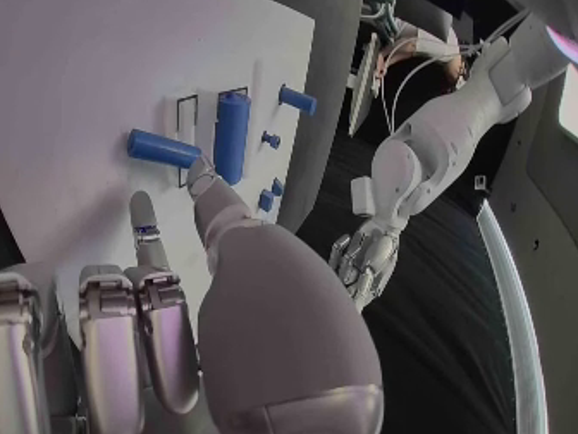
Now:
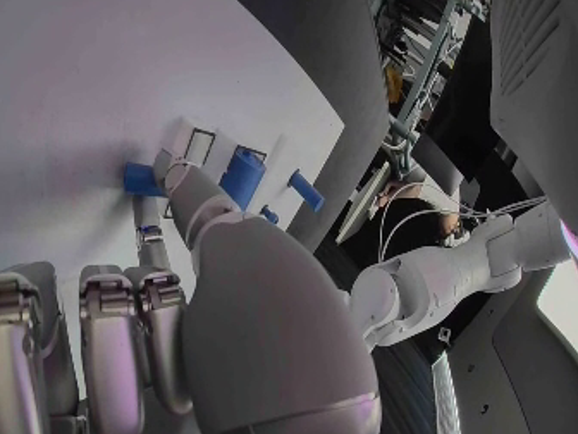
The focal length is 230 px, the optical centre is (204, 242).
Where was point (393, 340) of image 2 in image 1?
[423, 204]
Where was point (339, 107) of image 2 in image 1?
[303, 7]
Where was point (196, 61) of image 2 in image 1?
[159, 44]
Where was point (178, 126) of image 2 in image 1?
[163, 106]
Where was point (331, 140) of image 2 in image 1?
[306, 41]
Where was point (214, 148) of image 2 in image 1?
[200, 107]
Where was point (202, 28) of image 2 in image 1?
[153, 15]
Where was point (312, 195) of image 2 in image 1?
[304, 102]
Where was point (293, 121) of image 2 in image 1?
[263, 44]
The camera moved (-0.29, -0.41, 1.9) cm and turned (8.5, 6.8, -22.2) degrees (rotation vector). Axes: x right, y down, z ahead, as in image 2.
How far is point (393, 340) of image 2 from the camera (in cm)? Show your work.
Same point in image 1: (423, 204)
Lens distortion: too large to triangulate
Depth ~ 29.1 cm
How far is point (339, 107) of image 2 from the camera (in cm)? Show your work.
Same point in image 1: (303, 7)
Lens distortion: too large to triangulate
Depth ~ 26.1 cm
